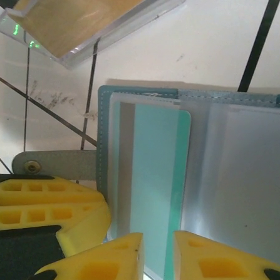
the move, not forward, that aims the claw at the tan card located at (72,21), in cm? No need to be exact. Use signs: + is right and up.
(-5, 8)

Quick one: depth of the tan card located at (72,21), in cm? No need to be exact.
13

